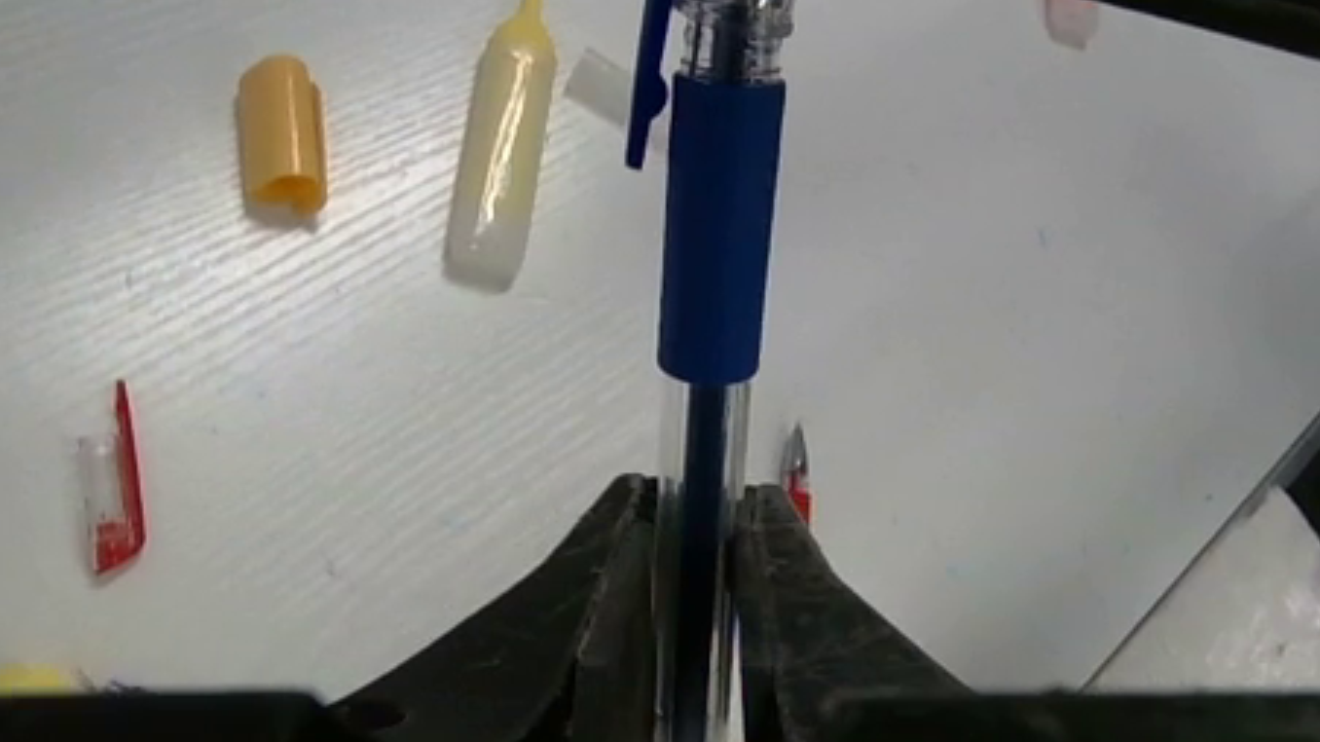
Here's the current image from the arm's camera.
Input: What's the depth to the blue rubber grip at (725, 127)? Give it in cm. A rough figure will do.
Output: approximately 10 cm
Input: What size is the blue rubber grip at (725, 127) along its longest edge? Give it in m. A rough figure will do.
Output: approximately 0.03 m
